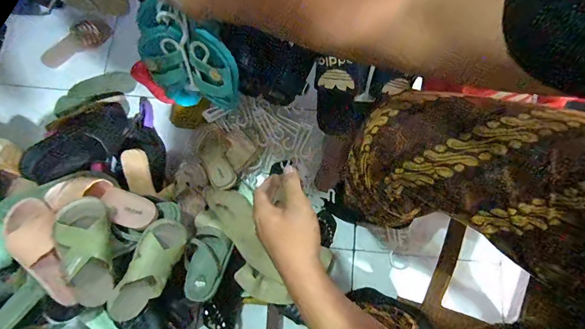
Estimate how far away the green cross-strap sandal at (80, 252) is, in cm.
59.8
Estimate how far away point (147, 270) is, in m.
0.604
